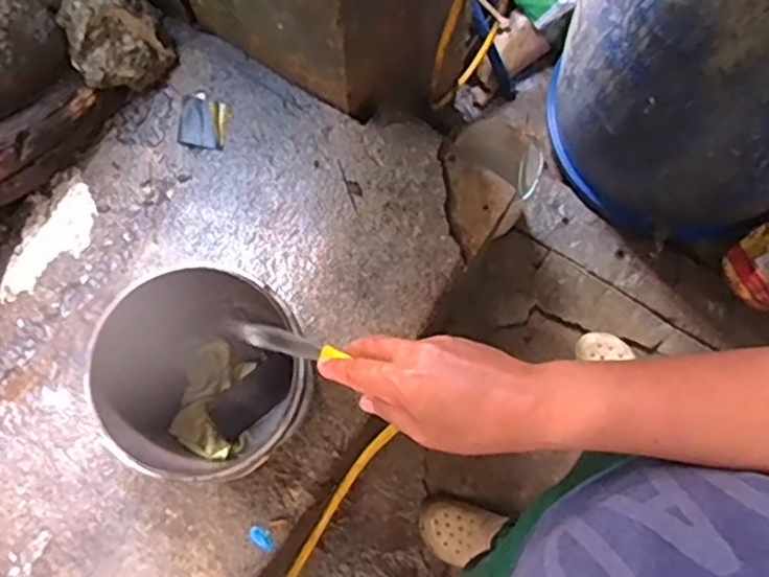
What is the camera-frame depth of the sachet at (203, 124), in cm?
104.8
